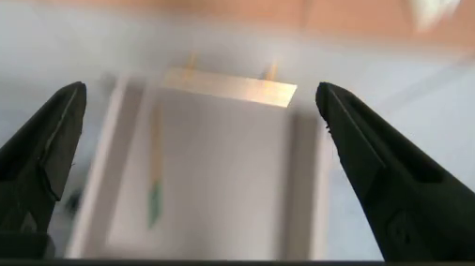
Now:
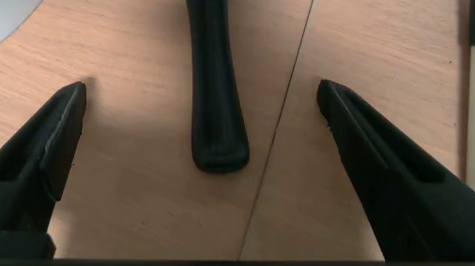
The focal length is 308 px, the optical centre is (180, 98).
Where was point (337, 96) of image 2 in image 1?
on the gripper
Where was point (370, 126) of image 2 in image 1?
on the gripper
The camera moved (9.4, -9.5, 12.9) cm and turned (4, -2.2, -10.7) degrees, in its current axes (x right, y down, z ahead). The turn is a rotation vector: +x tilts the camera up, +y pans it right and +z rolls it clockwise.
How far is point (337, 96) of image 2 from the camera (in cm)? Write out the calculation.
Same point in image 1: it moves with the camera, so can't triangulate
Depth ≈ 11.4 cm
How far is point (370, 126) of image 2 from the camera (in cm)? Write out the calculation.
Same point in image 1: it moves with the camera, so can't triangulate
Depth ≈ 9.8 cm
